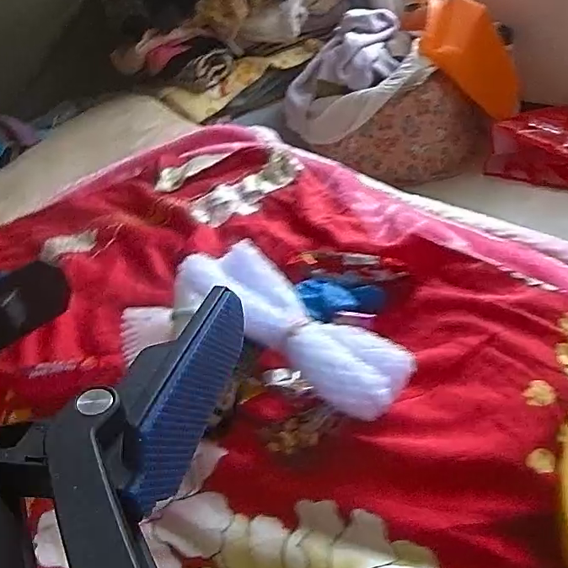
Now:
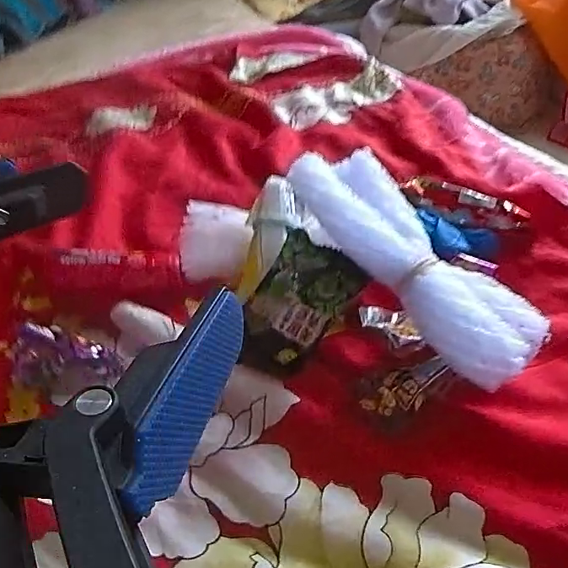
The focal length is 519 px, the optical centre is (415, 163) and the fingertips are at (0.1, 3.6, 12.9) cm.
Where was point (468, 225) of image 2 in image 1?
[356, 283]
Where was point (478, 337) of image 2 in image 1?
[343, 378]
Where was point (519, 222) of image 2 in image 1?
[398, 271]
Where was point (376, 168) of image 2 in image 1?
[254, 255]
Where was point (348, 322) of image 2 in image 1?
[260, 384]
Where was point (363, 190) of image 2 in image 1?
[243, 276]
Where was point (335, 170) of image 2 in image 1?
[219, 264]
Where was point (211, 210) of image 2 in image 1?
[143, 313]
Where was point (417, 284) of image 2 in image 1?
[291, 344]
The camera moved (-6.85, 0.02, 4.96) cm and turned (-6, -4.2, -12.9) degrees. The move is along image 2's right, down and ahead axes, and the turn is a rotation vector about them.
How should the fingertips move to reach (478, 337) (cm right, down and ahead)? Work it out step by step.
In image 1: (343, 378)
Lens distortion: too large to triangulate
Depth by eye ≈ 22.2 cm
Right of the camera ≈ 2.8 cm
Down from the camera ≈ 7.8 cm
Offset = (right, down, depth) - fingertips = (2.8, 7.8, 22.2) - (0.1, 3.6, 12.9) = (2.7, 4.2, 9.3) cm
Between the fingers? no
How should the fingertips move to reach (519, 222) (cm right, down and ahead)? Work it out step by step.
In image 1: (398, 271)
Lens distortion: small
Without the rotation = (398, 271) rotated by (6, 4.2, 12.9) degrees = (418, 213)
Shift in x = 418 - 519 = -101 px
Pixels from centre = 418 - 415 = 3 px
Depth = (focal length × move right - pixels from centre × move ahead) / shift = (519 × (-6.85) - 3 × 4.96) / (-101) = (-3555.15 - 14.88) / (-101) = -3570.03 / (-101) = 35.3 cm
Right of the camera ≈ 7.2 cm
Down from the camera ≈ 4.1 cm
Offset = (right, down, depth) - fingertips = (7.2, 4.1, 35.3) - (0.1, 3.6, 12.9) = (7.1, 0.5, 22.4) cm
Between the fingers? no
